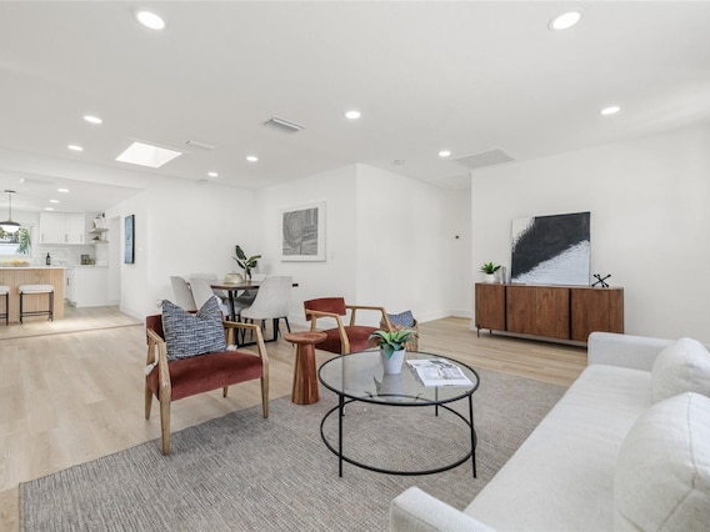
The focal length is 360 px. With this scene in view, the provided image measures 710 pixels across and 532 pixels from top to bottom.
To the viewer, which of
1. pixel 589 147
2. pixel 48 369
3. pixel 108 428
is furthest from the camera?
pixel 589 147

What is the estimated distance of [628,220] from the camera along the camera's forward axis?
4.20m

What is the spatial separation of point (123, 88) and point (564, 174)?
16.4 feet

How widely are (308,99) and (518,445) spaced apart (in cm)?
310

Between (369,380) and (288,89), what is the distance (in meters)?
2.44

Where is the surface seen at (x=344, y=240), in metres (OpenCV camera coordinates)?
(-0.16, -0.40, 5.47)

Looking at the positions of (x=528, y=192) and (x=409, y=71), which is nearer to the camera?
(x=409, y=71)

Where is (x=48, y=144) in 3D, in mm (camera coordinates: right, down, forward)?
(-3778, -1504, 4395)

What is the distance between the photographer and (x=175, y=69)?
2.70 m

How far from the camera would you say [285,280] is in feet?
14.9

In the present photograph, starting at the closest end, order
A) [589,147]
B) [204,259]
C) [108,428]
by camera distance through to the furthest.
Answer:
[108,428], [589,147], [204,259]

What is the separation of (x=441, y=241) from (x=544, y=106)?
3.75 m

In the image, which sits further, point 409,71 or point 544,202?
point 544,202

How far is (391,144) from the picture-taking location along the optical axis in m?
4.39

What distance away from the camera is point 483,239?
5401 millimetres

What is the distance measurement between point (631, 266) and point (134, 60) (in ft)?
17.5

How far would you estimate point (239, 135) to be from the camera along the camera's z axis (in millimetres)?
4123

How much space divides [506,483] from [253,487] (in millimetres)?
1230

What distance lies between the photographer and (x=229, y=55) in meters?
2.53

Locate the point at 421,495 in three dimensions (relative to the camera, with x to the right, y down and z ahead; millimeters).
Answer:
(160, 544, 843)

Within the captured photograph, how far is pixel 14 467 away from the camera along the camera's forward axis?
1.90 meters

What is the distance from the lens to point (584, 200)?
14.8 feet
